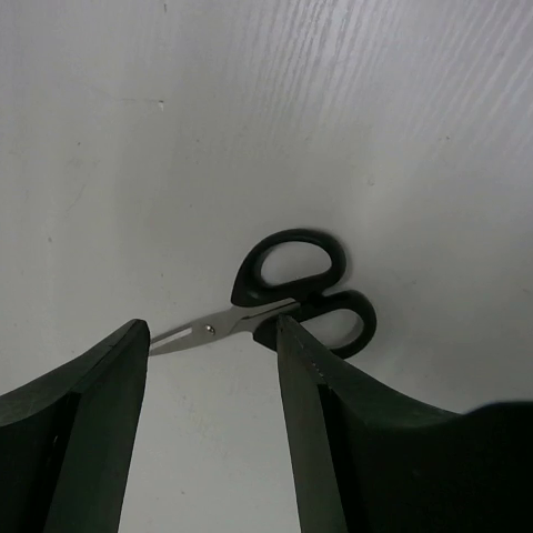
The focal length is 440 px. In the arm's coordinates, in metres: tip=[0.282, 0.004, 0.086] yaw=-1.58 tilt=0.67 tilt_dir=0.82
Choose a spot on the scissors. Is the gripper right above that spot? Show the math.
Scissors: pixel (259, 302)
Going straight down, the gripper lands at: (286, 260)
Gap right in the image ≈ -0.011 m
Gap up in the image ≈ -0.022 m
Image right, in the arm's axes = (cos(yaw), sin(yaw)) = (cos(-1.58), sin(-1.58)) = (-0.009, -1.000)
Image up, in the arm's axes = (-sin(yaw), cos(yaw)) = (1.000, -0.009)
Move = gap right × image right + gap up × image up = -0.011 × (-0.009, -1.000) + (-0.022) × (1.000, -0.009) = (-0.022, 0.011) m
Target = tip + move = (0.282, 0.004) + (-0.022, 0.011) = (0.260, 0.015) m
Length of the move = √((-0.022)² + 0.011²) = 0.025 m
Lined up (within 0.02 m)? 0.025 ≥ 0.02, so no
